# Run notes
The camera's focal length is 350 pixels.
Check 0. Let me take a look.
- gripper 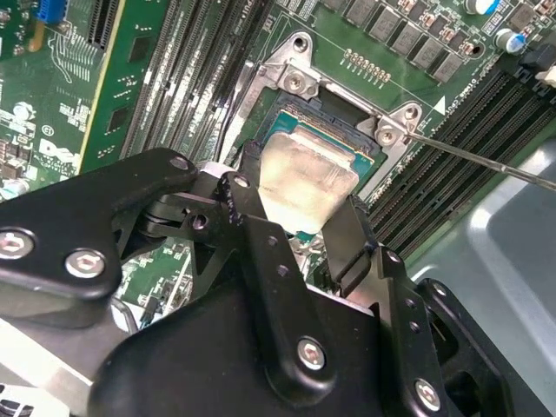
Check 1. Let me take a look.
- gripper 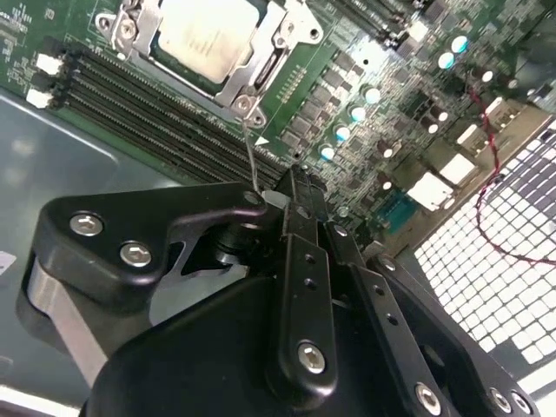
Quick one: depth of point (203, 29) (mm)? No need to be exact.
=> 172
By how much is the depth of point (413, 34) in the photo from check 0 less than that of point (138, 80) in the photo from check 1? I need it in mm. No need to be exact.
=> 65
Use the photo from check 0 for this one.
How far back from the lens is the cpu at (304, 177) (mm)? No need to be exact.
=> 144
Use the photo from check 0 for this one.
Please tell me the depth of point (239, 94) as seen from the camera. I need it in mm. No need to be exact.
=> 144
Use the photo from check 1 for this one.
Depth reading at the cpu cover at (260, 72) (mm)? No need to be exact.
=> 185
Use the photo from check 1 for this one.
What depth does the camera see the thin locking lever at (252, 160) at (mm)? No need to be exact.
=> 212
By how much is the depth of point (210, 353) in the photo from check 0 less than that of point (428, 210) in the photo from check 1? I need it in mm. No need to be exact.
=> 148
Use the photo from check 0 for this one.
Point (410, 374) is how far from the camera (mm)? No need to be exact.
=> 70
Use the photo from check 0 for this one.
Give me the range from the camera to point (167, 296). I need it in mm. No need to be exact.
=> 221
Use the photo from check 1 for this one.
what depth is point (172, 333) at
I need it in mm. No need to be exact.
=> 62
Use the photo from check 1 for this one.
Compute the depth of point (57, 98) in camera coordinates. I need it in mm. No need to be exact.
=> 187
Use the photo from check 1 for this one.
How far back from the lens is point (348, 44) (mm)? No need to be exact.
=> 183
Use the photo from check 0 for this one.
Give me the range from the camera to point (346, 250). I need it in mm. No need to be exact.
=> 134
